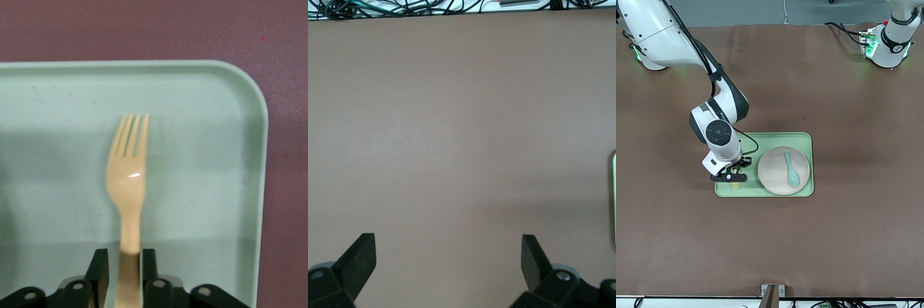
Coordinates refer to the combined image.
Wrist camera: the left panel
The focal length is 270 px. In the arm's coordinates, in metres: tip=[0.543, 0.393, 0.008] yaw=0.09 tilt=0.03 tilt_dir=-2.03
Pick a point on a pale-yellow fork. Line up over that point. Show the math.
Pale-yellow fork: pixel (128, 181)
Spot straight below the gripper: (125, 264)
Error right in the picture ≈ 0.003 m
Error up in the picture ≈ 0.052 m
Picture right, in the arm's axes = (cos(yaw), sin(yaw)) = (cos(0.09), sin(0.09)) = (0.996, 0.090)
Picture up, in the arm's axes = (-sin(yaw), cos(yaw)) = (-0.090, 0.996)
Move = error right × picture right + error up × picture up = 0.003 × (0.996, 0.090) + 0.052 × (-0.090, 0.996) = (-0.002, 0.052) m
Goal = tip + move = (0.543, 0.393) + (-0.002, 0.052) = (0.541, 0.445) m
Length of the move = √((-0.002)² + 0.052²) = 0.052 m
Lined up before moving (within 0.02 m)? 0.052 ≥ 0.02, so no
